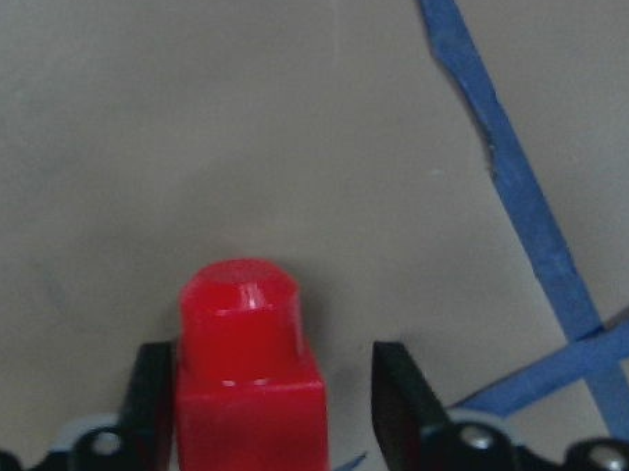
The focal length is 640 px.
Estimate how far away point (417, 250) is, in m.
0.16
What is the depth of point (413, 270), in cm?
15.7
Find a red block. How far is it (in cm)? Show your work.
Pixel: (250, 389)
Opposite edges: (178, 369), (317, 369)
Size in pixels = 317 - 178 = 139 px
Real size ≈ 2.9 cm
Distance from the camera = focal length · real size / size in pixels = 640 · 2.9 / 139 = 13.4 cm
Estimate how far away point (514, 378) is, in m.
0.16
